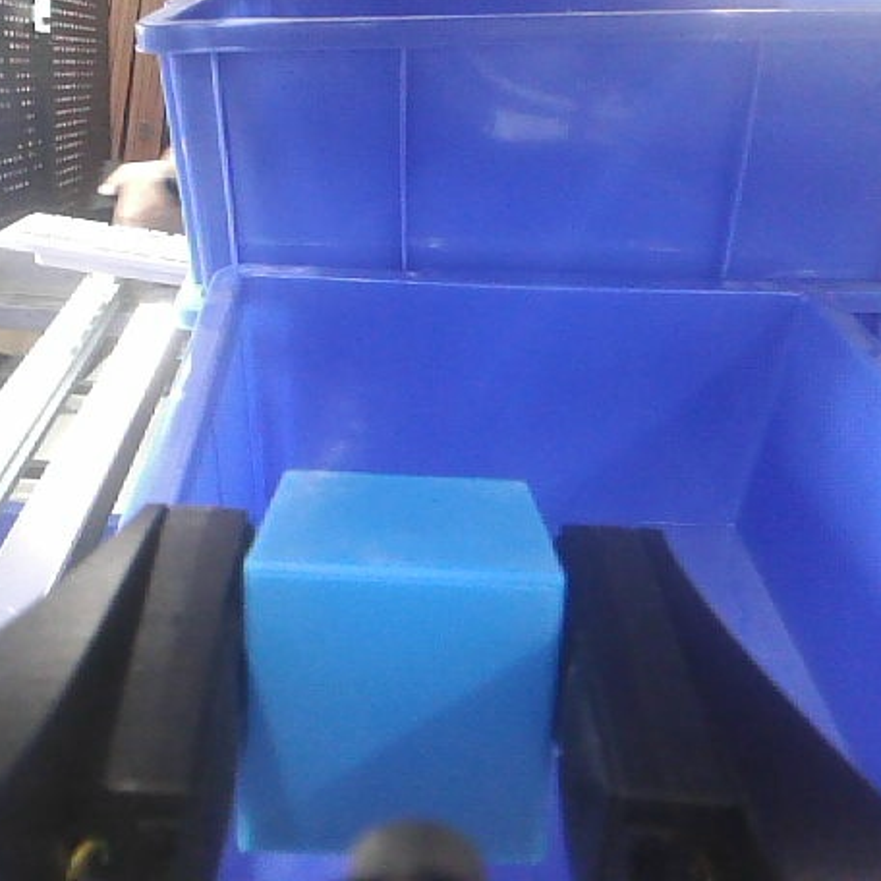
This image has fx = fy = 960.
1. In the real world, how wide is the blue block located at column 404, row 657? Tell me briefly.
It's about 3.4 centimetres across.
